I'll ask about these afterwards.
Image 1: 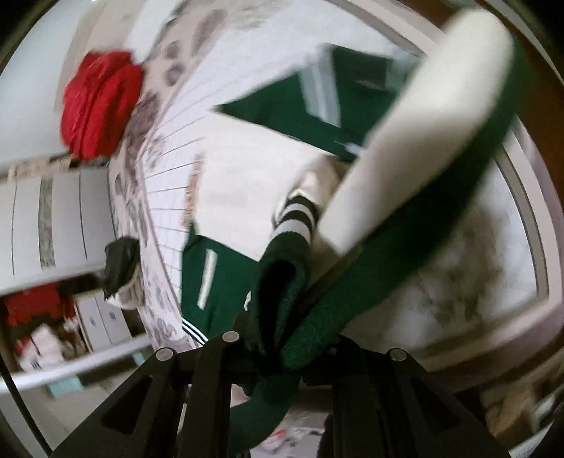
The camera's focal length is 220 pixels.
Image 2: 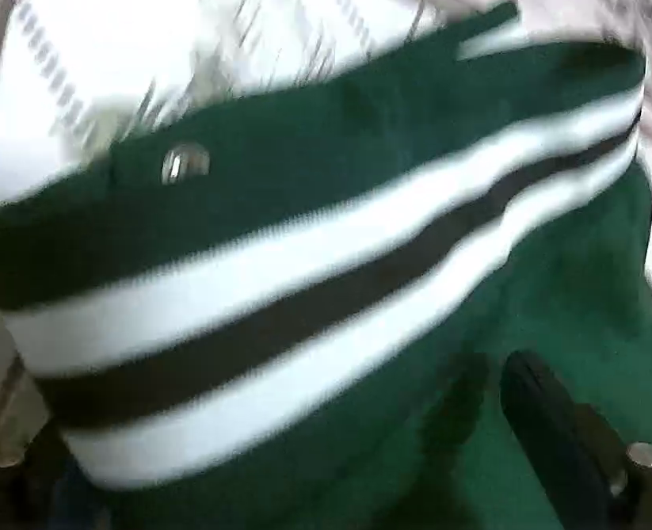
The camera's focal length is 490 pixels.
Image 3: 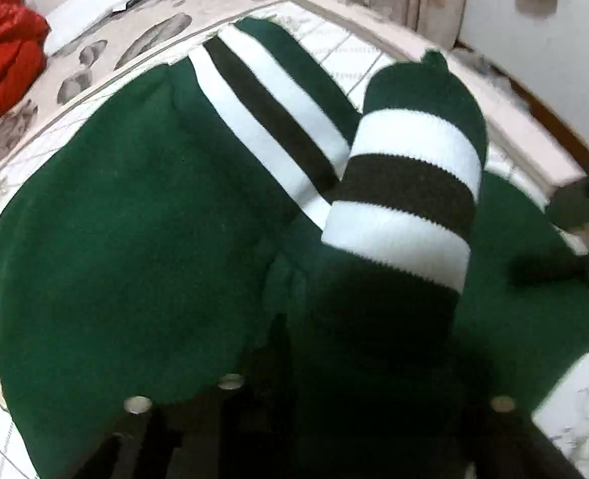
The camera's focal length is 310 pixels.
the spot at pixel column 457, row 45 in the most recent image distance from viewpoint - 98.5 centimeters.
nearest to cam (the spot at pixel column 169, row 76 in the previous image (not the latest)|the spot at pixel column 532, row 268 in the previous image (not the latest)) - The spot at pixel column 169, row 76 in the previous image (not the latest).
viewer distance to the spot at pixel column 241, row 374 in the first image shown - 6.6 centimeters.
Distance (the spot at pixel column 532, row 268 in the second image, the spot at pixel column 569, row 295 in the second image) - 2.3 centimeters.
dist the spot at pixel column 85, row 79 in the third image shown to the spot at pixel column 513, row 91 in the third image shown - 137.9 centimeters.
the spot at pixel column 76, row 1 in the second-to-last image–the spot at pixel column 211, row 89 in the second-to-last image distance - 5.0 centimeters.
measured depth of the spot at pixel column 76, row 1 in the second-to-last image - 10.9 centimeters.
